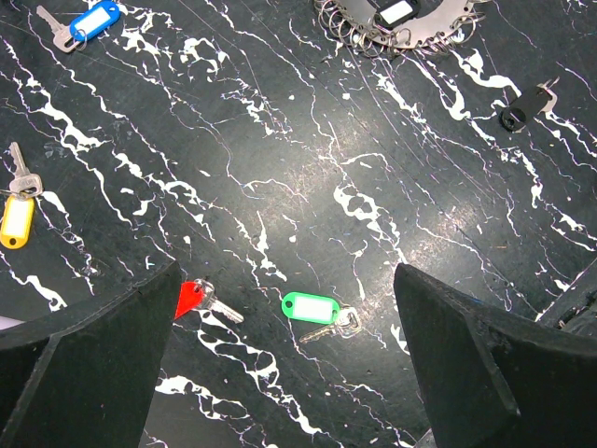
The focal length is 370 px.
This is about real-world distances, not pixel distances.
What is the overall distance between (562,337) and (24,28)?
44.2 centimetres

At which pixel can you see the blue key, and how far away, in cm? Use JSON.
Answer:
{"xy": [83, 24], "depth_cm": 32.6}

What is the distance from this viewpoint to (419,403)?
30.6cm

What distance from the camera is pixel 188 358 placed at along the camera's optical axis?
30.6cm

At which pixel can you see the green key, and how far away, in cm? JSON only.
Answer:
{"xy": [312, 308], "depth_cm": 30.6}

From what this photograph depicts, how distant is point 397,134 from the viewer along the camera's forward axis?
325mm

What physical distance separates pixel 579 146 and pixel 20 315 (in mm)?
514

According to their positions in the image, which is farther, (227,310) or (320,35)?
(320,35)

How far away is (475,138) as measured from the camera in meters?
0.326

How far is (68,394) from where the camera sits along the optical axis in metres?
0.078

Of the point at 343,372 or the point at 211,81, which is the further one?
the point at 211,81

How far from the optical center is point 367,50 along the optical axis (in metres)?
0.331

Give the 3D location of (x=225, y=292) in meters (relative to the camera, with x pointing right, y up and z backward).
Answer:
(-0.056, -0.056, -0.311)

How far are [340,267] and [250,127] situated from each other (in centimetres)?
14.6

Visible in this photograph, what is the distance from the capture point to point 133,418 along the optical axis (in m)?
0.109

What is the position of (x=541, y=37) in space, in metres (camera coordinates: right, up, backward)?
(0.232, 0.176, -0.335)

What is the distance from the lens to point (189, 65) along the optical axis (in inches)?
12.92

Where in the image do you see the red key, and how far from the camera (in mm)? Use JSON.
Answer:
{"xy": [195, 299], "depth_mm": 307}

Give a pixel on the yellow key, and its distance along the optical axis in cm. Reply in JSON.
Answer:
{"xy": [17, 210], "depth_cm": 31.1}

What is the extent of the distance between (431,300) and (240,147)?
247 mm

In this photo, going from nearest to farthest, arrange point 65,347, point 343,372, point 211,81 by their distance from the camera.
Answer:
1. point 65,347
2. point 343,372
3. point 211,81
